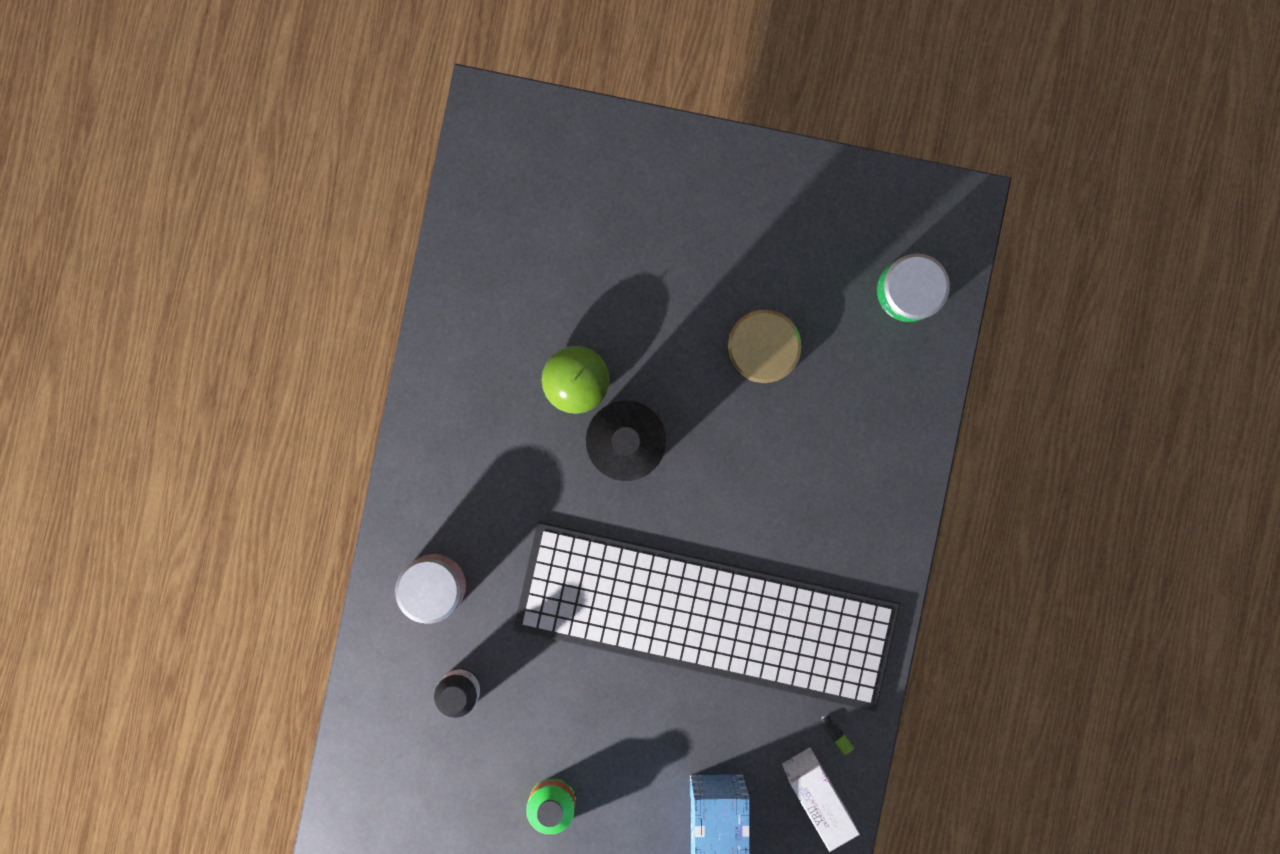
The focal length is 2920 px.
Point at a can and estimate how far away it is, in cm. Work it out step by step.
Location: (430, 588)
Edge pixels: (404, 613), (455, 562)
Span in the image = √((455 − 404)² + (613 − 562)²) = 72 px
Physical span ≈ 8.1 cm
Depth = focal length × physical span / span in the image = 2920 × 8.1 / 72 = 328.5 cm
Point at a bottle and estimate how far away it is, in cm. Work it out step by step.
Location: (625, 440)
Edge pixels: (586, 441), (665, 441)
Span in the image = 665 − 586 = 79 px
Physical span ≈ 8.6 cm
Depth = focal length × physical span / span in the image = 2920 × 8.6 / 79 = 317.9 cm
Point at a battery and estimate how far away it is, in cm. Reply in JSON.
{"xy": [836, 734], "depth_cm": 339.9}
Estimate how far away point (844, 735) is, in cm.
340.3
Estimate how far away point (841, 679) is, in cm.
339.9
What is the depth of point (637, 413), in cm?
315.7
